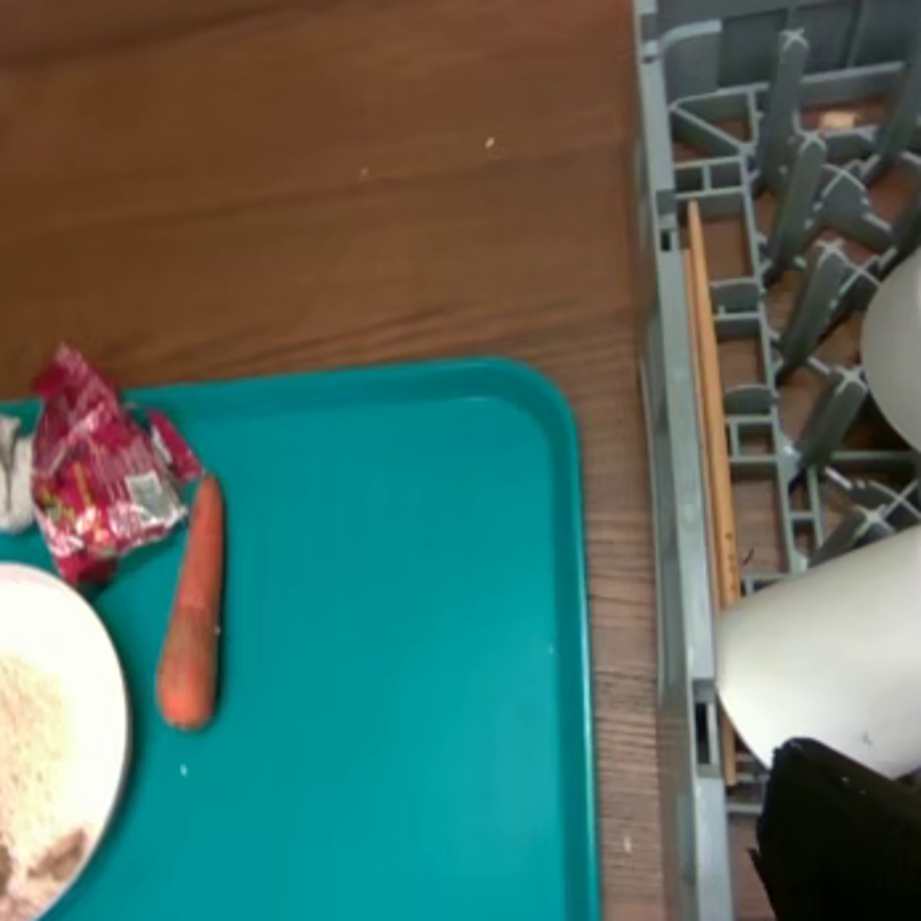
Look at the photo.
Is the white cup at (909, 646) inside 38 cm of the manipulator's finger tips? yes
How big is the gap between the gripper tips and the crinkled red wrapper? 40 cm
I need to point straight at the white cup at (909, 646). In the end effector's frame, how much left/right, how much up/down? 16 cm to the right, 8 cm down
